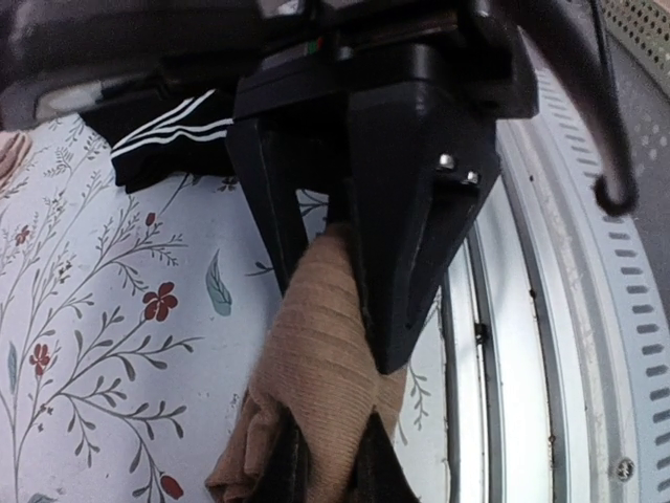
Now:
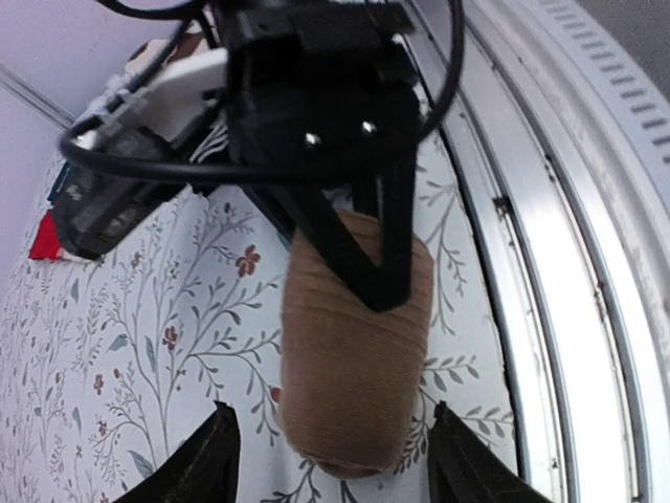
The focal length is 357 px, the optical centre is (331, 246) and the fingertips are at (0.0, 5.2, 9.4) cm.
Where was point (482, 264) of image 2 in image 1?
[447, 399]
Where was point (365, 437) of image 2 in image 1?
out of view
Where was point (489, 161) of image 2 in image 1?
[478, 277]
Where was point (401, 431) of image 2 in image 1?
out of view
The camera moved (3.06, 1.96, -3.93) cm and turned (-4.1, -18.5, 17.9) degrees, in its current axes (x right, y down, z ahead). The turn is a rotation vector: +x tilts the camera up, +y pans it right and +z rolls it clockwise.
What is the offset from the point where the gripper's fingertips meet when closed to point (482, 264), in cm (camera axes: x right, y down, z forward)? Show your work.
Same point in image 1: (447, 399)
Lens distortion: large, but it has little effect on this depth
Corrected for the turn = (447, 399) rotated by (4.1, 18.5, -17.9) degrees = (637, 327)
Parallax in x = 637 - 482 = 155 px
Pixels from centre = 637 - 331 = 306 px
Depth = (focal length × move right - pixels from centre × move ahead) / parallax = (357 × 3.06 - 306 × (-3.93)) / 155 = (1092.42 - (-1202.58)) / 155 = 2295 / 155 = 14.8 cm
Right of the camera ≈ 6.6 cm
Down from the camera ≈ 0.8 cm
From the fingertips = (right, down, depth) - fingertips = (6.6, 0.8, 14.8) - (0.0, 5.2, 9.4) = (6.6, -4.4, 5.4) cm
Would the fingertips close on that exact spot? no
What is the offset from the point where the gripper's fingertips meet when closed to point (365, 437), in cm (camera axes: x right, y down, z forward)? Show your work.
Same point in image 1: out of view, so can't triangulate
Estimated depth ≈ 10.1 cm
Right of the camera ≈ 1.1 cm
Down from the camera ≈ 6.0 cm
From the fingertips = (right, down, depth) - fingertips = (1.1, 6.0, 10.1) - (0.0, 5.2, 9.4) = (1.1, 0.8, 0.7) cm
Would the fingertips close on that exact spot? maybe
